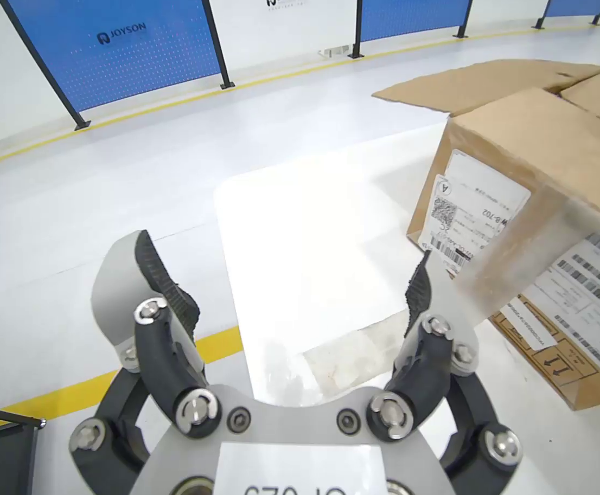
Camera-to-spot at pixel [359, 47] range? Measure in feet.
8 feet
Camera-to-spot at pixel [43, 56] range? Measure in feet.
6 feet
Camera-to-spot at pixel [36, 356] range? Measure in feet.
3 feet
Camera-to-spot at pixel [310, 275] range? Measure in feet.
1 foot
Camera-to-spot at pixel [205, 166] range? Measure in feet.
5 feet
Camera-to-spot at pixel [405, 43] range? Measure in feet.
9 feet
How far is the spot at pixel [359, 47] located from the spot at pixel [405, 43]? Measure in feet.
2 feet
